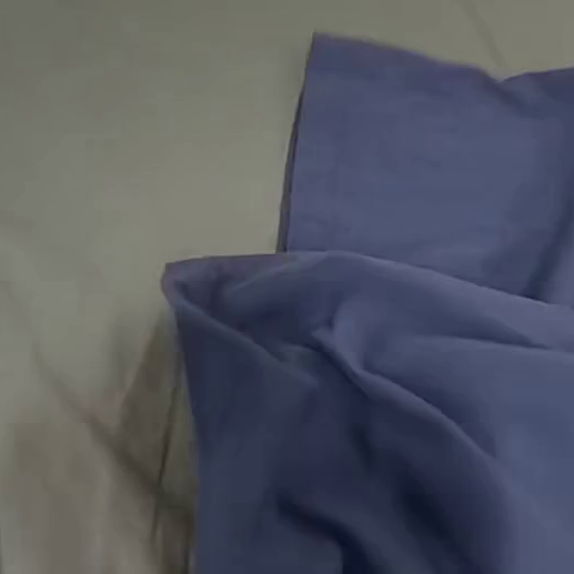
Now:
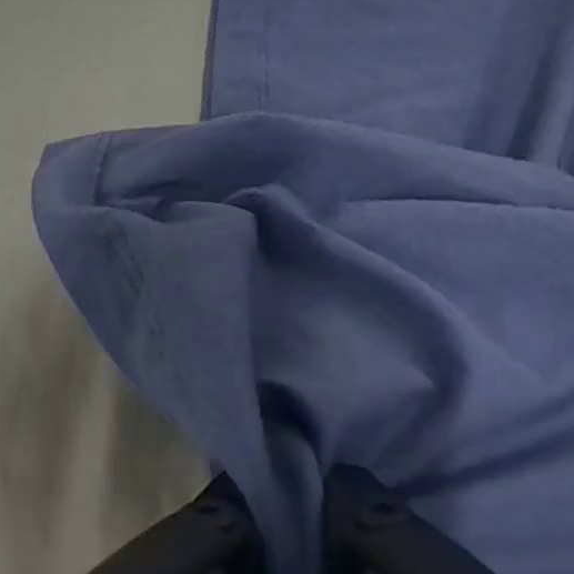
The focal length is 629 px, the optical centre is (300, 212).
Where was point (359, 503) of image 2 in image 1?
on the gripper
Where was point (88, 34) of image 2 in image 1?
[34, 417]
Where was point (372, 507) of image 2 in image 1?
on the gripper
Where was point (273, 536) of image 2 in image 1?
on the gripper
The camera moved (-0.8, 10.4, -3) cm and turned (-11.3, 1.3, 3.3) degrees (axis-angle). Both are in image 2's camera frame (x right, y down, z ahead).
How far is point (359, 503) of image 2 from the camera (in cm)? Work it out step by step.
Match in image 1: it moves with the camera, so can't triangulate
Estimated depth ≈ 9.0 cm
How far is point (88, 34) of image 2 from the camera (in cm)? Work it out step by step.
Match in image 1: (34, 417)
Lens distortion: too large to triangulate
Estimated depth ≈ 22.9 cm
